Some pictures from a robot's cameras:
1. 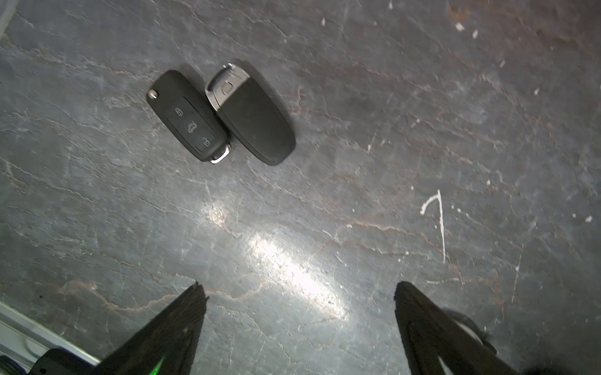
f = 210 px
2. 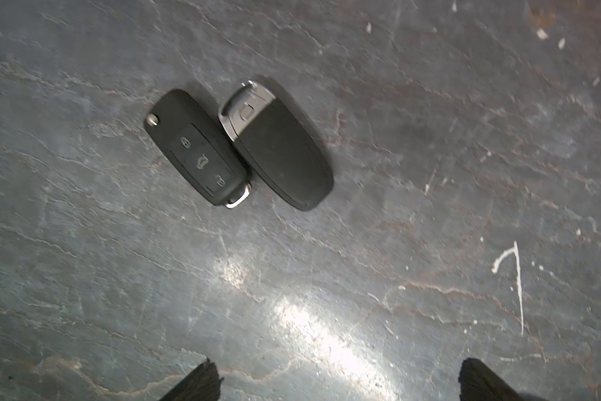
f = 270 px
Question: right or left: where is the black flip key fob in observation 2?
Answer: Left

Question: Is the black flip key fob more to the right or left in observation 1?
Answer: Left

